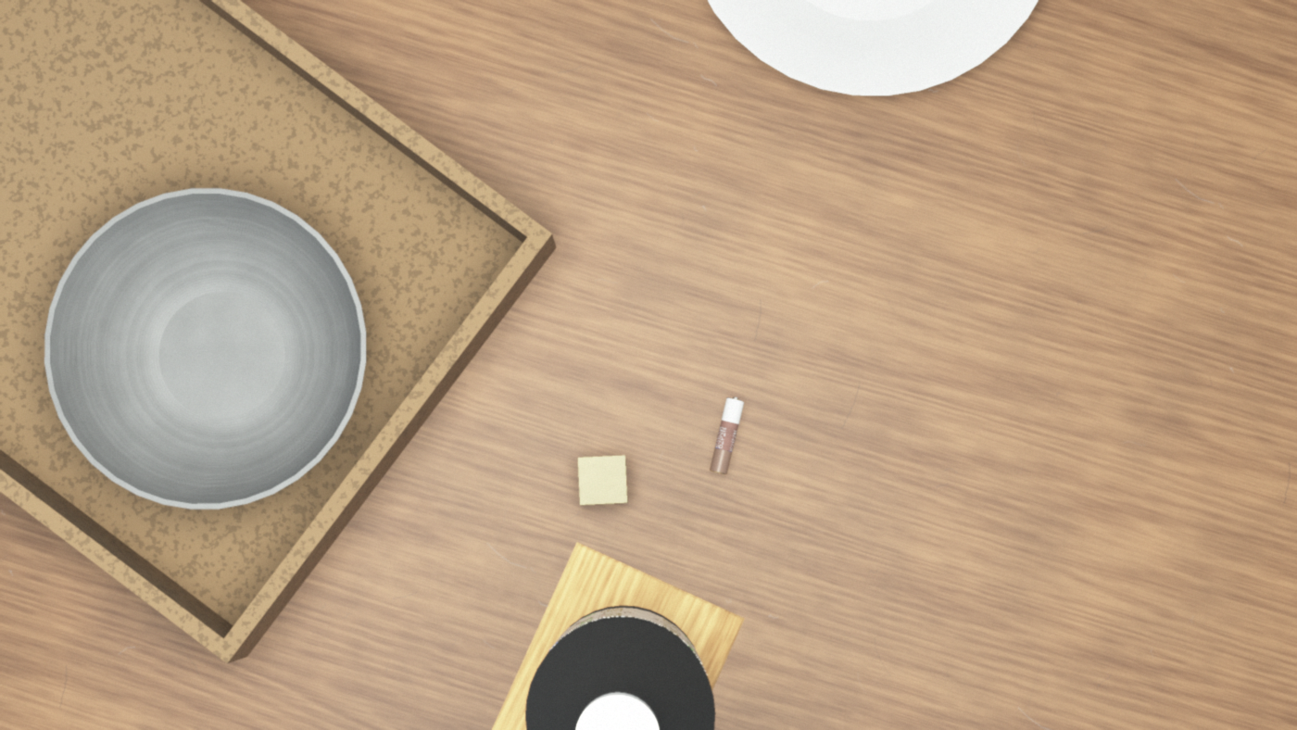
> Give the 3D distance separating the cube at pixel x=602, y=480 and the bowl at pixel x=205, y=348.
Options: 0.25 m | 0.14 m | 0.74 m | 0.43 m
0.25 m
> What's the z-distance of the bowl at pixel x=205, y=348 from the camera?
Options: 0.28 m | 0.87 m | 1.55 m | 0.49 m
1.55 m
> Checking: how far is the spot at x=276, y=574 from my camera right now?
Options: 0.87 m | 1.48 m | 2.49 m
1.48 m
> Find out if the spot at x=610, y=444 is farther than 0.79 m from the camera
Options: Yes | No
Yes
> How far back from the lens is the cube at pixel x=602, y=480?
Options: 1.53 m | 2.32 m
1.53 m
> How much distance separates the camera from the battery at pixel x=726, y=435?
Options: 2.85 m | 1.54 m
1.54 m
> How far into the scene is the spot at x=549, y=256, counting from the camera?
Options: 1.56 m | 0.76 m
1.56 m
